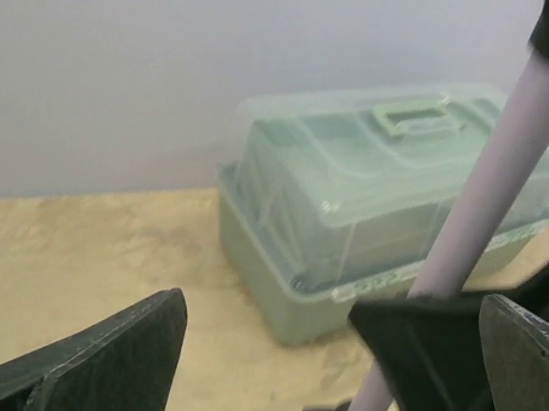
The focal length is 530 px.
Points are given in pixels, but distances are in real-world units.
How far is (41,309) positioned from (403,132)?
42.2 cm

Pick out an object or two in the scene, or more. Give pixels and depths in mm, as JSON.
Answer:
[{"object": "pole", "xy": [492, 189], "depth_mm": 180}]

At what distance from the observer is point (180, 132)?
69.7cm

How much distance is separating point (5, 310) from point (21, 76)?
244 mm

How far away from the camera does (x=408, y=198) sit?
19.56 inches

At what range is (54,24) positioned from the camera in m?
0.577

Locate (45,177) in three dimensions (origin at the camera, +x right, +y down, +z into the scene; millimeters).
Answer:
(-273, -33, 686)

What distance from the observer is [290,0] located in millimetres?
626

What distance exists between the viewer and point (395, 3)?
66.2 centimetres

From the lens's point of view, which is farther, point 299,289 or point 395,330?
point 299,289

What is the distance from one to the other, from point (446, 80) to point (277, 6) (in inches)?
11.58

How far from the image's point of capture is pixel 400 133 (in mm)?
565

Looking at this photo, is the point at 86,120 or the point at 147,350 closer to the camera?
the point at 147,350

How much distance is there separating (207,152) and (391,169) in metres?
0.300

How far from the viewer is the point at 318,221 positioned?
465 millimetres

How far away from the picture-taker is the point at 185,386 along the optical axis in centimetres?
53.3

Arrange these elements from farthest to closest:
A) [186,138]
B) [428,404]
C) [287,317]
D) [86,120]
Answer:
[186,138] > [86,120] > [287,317] > [428,404]

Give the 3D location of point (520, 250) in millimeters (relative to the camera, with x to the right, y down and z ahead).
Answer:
(354, 65, 709)
